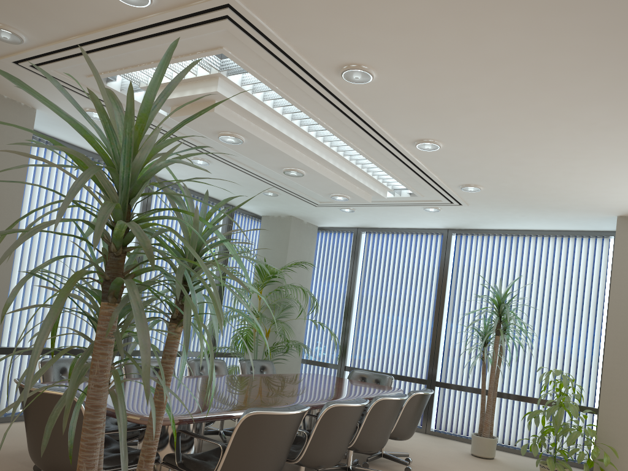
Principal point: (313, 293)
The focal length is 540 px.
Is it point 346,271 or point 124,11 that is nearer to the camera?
point 124,11

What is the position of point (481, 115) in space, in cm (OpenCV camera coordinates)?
(120, -127, 388)

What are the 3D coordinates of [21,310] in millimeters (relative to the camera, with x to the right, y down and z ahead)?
(-689, 40, 1272)

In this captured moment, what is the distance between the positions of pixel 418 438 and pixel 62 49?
20.2ft

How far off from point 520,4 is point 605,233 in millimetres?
5223

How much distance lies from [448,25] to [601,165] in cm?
252

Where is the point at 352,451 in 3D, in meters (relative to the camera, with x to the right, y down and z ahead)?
(0.36, 1.49, 5.07)

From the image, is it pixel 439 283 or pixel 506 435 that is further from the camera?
pixel 439 283

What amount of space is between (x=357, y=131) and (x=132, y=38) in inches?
73.9

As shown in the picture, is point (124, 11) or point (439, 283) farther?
point (439, 283)

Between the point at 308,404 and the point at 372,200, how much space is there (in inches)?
130

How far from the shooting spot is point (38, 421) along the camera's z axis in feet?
10.5

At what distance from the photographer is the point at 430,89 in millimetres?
3579

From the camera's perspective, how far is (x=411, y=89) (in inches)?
142

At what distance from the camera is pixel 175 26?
314cm

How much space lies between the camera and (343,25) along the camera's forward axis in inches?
116

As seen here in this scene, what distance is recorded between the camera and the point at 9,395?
18.7 feet

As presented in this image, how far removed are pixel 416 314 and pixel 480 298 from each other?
0.99 m

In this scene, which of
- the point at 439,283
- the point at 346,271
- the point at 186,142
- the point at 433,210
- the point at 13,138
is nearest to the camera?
the point at 13,138

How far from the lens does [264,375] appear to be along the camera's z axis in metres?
6.13

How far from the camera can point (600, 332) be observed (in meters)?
6.95

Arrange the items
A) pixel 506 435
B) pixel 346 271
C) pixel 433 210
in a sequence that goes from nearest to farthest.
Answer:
pixel 433 210 → pixel 506 435 → pixel 346 271

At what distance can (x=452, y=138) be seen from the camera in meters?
4.41
